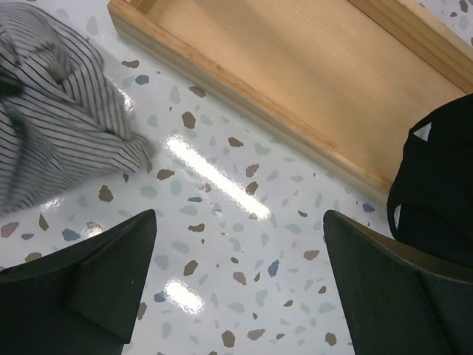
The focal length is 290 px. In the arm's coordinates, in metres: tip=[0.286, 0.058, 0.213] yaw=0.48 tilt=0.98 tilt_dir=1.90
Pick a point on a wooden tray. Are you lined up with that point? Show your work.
Wooden tray: pixel (309, 68)
Spot straight below the gripper: (203, 211)
Offset right in the picture ≈ 0.135 m
Offset up in the picture ≈ 0.187 m
Picture right, in the arm's axes = (cos(yaw), sin(yaw)) = (cos(0.48), sin(0.48)) = (0.887, 0.462)
Picture up, in the arm's axes = (-sin(yaw), cos(yaw)) = (-0.462, 0.887)
Move = offset right × picture right + offset up × picture up = 0.135 × (0.887, 0.462) + 0.187 × (-0.462, 0.887) = (0.033, 0.228) m
New position = tip + move = (0.286, 0.058) + (0.033, 0.228) = (0.319, 0.286) m
Distance to move = √(0.033² + 0.228²) = 0.230 m
Lined up (within 0.02 m)? 0.230 ≥ 0.02, so no
